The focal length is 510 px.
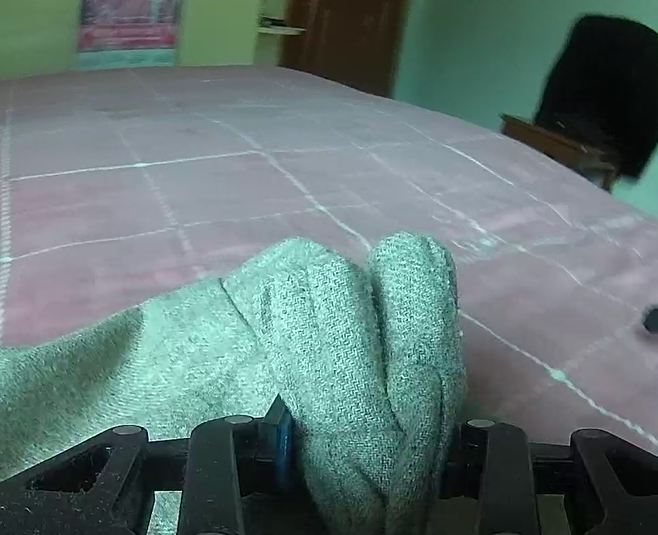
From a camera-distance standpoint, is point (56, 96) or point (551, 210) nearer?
point (551, 210)

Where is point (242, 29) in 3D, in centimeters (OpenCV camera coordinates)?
(-33.1, -88.1, 171.4)

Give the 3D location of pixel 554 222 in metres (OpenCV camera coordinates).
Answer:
(0.271, -0.056, 0.566)

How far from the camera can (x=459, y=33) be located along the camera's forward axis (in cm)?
239.1

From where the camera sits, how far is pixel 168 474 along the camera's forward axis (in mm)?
94

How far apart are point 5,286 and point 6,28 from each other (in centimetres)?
143.6

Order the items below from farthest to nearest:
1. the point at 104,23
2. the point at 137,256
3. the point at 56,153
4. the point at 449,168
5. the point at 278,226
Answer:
1. the point at 104,23
2. the point at 449,168
3. the point at 56,153
4. the point at 278,226
5. the point at 137,256

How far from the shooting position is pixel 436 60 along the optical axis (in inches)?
99.73

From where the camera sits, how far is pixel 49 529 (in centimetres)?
5.8

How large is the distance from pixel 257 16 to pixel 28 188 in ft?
5.009

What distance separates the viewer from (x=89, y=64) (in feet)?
4.792

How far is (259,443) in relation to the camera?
0.355ft

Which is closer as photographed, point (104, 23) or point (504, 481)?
point (504, 481)

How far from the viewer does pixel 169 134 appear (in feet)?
2.167

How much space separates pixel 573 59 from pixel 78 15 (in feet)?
6.289

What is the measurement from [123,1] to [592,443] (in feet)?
5.847

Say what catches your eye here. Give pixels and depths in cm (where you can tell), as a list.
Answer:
- chair (604, 94): 173.4 cm
- grey knitted pants (360, 352)

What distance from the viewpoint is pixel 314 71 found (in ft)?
7.919
